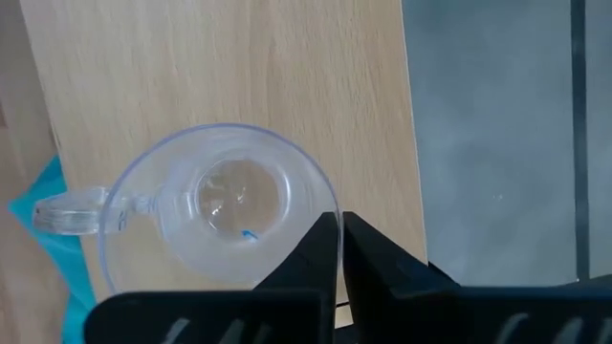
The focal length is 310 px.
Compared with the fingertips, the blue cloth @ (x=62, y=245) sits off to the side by 23.7 cm to the left.
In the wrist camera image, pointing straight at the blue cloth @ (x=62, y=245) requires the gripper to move down.
